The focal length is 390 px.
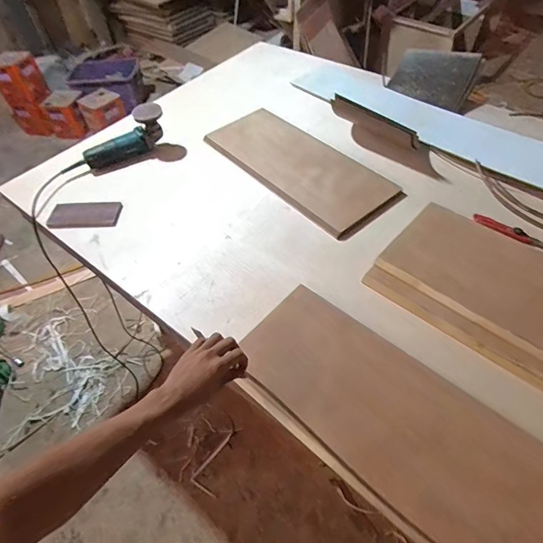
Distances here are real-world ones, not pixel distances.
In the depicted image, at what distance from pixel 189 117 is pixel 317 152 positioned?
1.460ft

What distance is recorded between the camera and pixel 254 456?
1.413 m

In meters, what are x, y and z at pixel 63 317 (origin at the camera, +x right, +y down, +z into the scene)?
(-0.970, 0.213, 1.816)

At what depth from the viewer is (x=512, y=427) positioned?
621 millimetres

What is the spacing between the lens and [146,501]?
1307mm

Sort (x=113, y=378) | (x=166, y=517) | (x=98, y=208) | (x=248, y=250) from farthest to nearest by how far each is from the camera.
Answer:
(x=113, y=378)
(x=166, y=517)
(x=98, y=208)
(x=248, y=250)

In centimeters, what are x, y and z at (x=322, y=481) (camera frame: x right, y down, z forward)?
(17.5, 71.5, 133.1)

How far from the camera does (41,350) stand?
1690 millimetres

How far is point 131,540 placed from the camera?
1.259 m

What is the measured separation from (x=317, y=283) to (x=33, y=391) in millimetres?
1372

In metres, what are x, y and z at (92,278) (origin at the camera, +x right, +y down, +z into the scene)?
(-0.918, 0.035, 1.992)

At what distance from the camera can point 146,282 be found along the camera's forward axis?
34.41 inches

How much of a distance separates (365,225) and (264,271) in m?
0.296

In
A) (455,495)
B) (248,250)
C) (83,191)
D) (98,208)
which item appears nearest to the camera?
(455,495)

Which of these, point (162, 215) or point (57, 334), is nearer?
point (162, 215)

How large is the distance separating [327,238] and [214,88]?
822 millimetres

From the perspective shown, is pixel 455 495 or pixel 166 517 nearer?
pixel 455 495

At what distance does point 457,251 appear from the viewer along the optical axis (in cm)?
87.5

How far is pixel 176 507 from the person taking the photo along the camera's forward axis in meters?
1.312

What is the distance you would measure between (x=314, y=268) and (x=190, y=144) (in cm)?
63.4

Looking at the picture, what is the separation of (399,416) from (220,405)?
95.4 cm

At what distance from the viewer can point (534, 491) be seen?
0.578 metres

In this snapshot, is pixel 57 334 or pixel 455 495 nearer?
pixel 455 495
